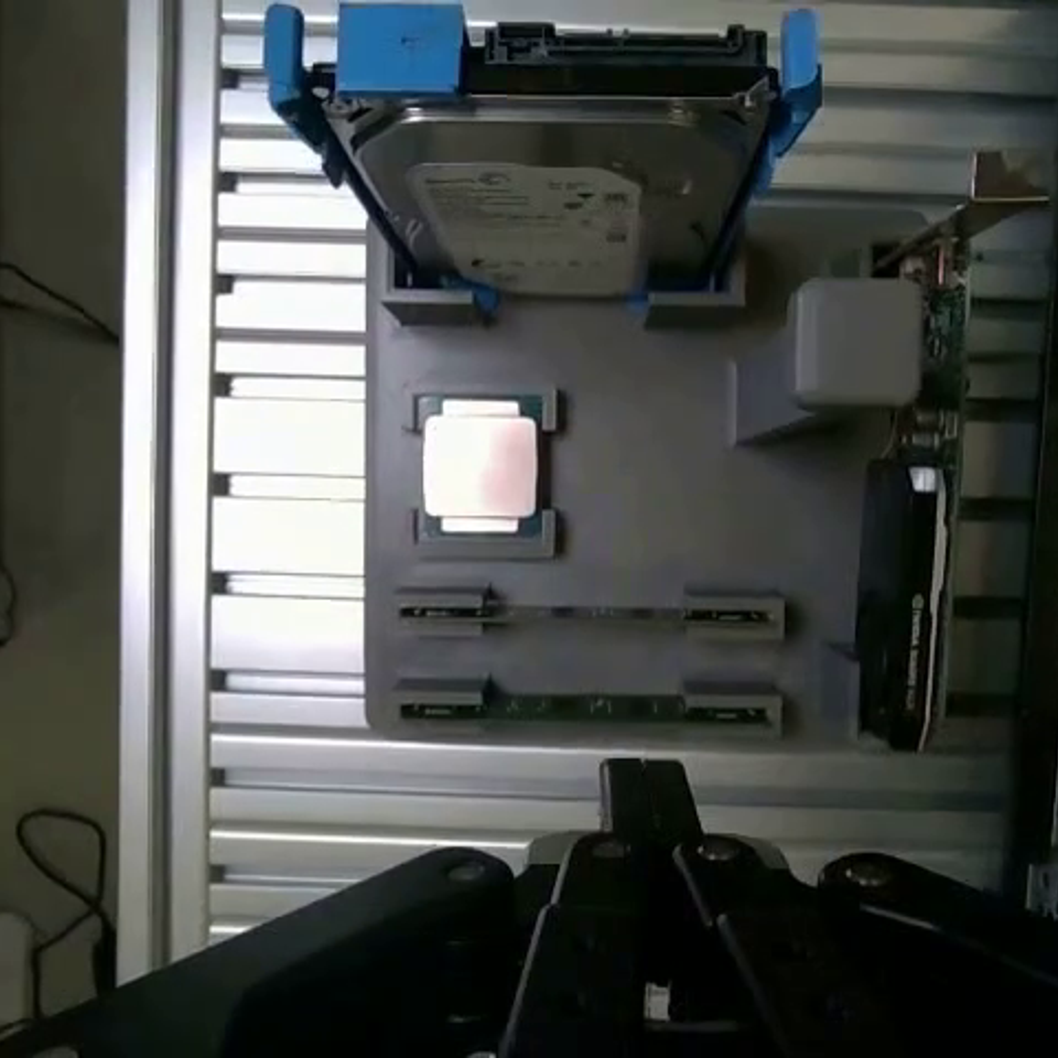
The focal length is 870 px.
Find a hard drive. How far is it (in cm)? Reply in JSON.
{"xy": [536, 210], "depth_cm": 24.0}
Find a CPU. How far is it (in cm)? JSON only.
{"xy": [486, 463], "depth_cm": 32.4}
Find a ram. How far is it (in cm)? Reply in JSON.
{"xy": [591, 708], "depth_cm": 34.1}
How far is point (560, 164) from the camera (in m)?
0.211
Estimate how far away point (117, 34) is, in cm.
117.6
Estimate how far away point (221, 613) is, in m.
0.351
